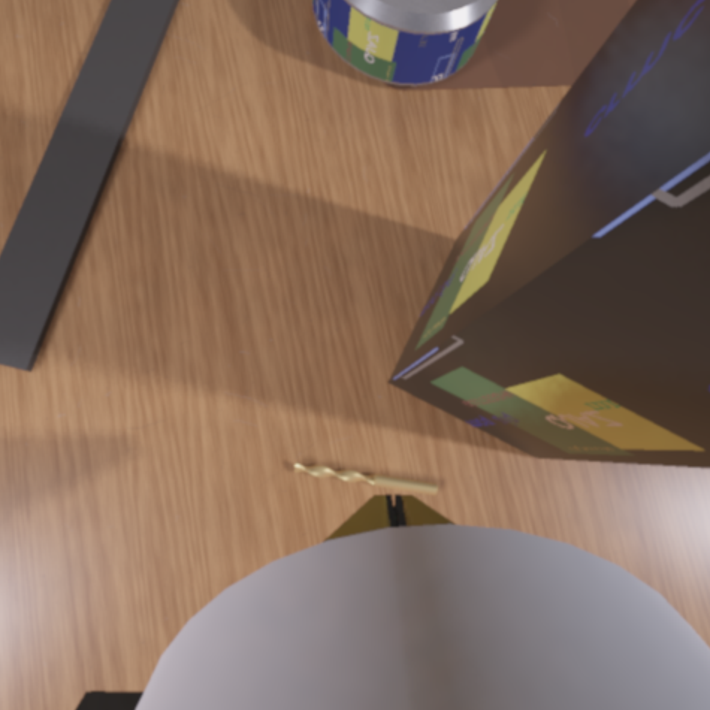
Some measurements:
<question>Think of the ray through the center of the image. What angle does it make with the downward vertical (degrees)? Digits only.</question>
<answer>14</answer>
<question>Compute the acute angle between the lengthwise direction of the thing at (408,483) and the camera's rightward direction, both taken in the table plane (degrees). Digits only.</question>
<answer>9</answer>
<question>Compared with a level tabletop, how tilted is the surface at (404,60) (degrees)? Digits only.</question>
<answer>90</answer>
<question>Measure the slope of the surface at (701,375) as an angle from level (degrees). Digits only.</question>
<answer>90</answer>
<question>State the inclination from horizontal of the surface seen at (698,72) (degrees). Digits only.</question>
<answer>90</answer>
